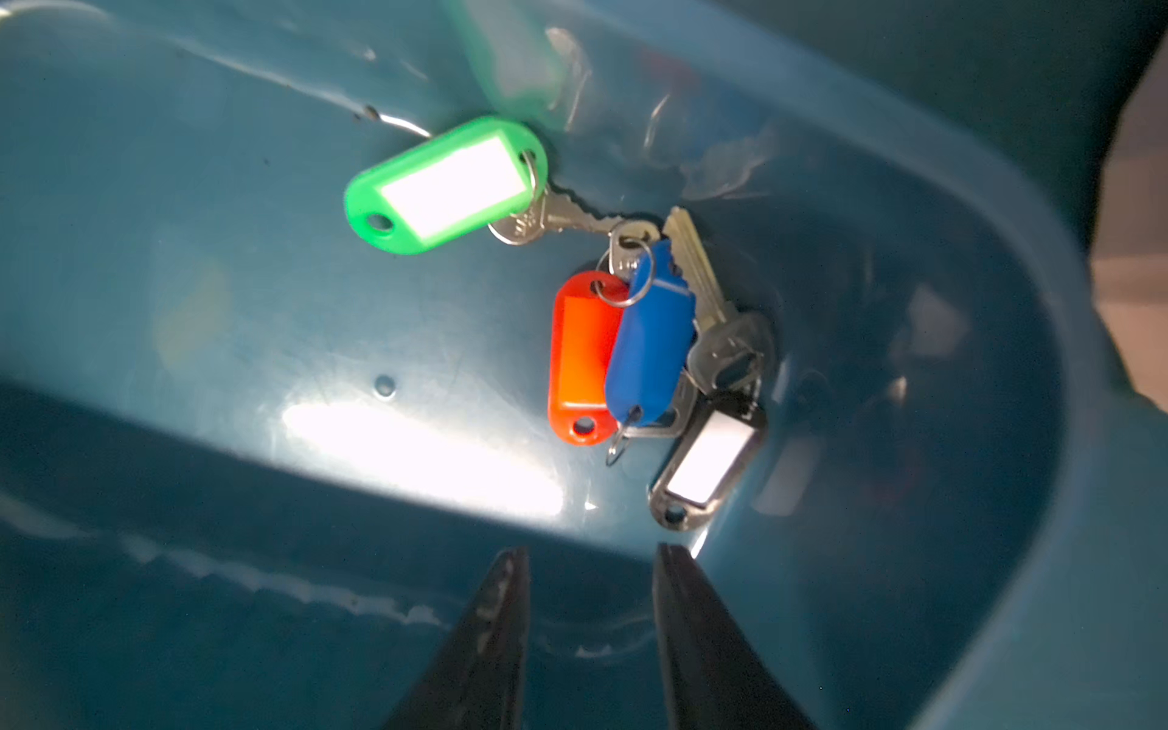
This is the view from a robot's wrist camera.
If motion from the green tag @ (x=443, y=184)'s position to the blue tag @ (x=652, y=336)'s position continued one more equal step, would it end up to the right or left of the blue tag @ (x=652, y=336)?

right

To carry the green tag @ (x=443, y=184) over to the blue tag @ (x=652, y=336), should the arm head toward the right side of the frame?

yes

